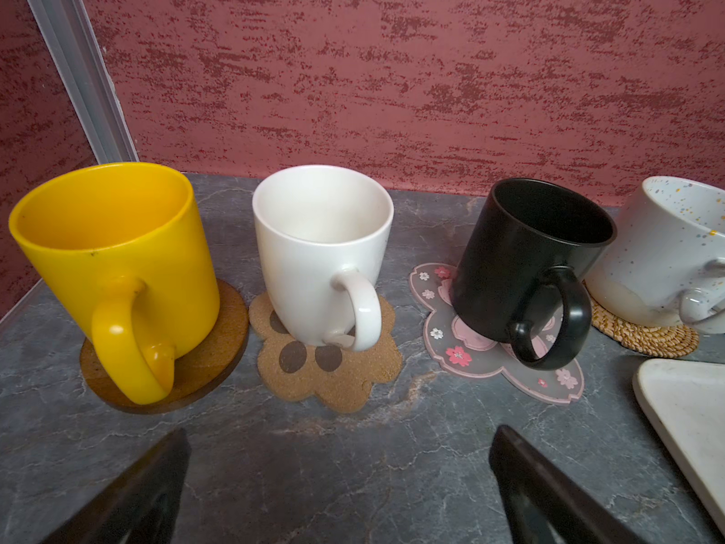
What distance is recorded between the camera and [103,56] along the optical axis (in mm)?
331

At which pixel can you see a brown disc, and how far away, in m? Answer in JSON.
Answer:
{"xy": [209, 358], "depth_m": 0.204}

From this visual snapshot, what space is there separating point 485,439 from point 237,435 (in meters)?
0.16

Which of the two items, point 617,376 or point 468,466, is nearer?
point 468,466

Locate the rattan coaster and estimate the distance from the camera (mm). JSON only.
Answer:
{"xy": [642, 334], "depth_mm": 285}

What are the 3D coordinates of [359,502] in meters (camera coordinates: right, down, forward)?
(-0.003, 0.120, 0.171)

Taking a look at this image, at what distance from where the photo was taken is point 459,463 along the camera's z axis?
0.19m

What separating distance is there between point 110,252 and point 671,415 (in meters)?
0.36

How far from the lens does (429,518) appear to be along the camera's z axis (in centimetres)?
17.2

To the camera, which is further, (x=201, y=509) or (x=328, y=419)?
(x=328, y=419)

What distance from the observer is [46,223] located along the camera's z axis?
0.493 feet

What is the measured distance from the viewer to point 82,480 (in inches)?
6.16

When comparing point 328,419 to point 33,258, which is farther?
point 328,419

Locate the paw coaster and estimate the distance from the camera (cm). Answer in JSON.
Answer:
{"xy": [331, 376], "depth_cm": 21.4}

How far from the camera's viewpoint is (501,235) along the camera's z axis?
0.705ft

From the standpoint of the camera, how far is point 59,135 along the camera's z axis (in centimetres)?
31.5

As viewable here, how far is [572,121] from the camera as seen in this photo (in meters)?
0.41

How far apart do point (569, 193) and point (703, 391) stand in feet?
0.56

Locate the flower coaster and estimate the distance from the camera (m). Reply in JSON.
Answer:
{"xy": [472, 358], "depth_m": 0.245}

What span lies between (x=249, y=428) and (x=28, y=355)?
16.7cm

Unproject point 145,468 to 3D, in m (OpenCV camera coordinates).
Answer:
(-0.054, 0.046, 0.073)
